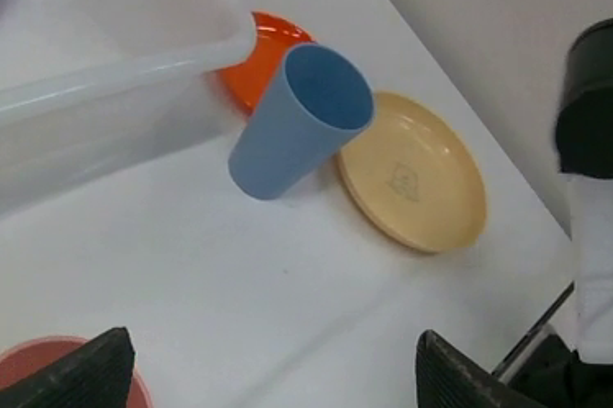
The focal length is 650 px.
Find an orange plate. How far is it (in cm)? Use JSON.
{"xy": [246, 81], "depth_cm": 63.3}
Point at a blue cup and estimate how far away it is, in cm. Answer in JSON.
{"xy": [267, 158], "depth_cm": 53.6}
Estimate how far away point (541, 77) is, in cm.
79.4
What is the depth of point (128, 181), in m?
0.53
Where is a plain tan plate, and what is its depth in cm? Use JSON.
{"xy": [410, 174], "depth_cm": 70.7}
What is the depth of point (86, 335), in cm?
45.1
